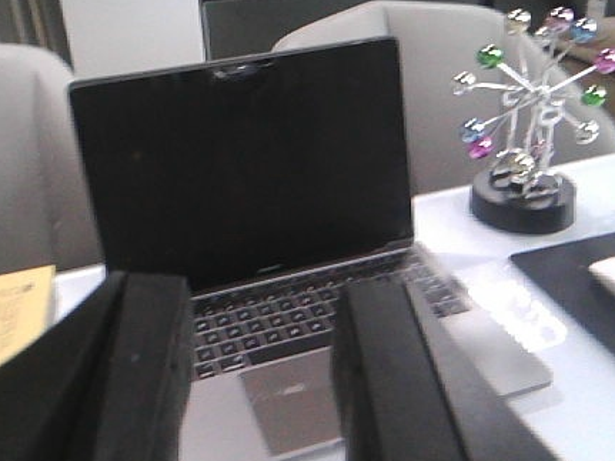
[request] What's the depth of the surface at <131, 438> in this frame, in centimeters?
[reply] Around 8 centimeters.
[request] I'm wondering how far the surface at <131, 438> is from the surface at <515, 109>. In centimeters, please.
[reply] Straight line: 70 centimeters.
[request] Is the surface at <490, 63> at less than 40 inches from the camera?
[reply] yes
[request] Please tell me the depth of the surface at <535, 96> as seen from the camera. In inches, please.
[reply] Approximately 27 inches.
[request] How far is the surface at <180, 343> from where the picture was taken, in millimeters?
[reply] 102 millimeters from the camera.
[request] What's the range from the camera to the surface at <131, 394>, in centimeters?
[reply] Depth: 9 centimeters.
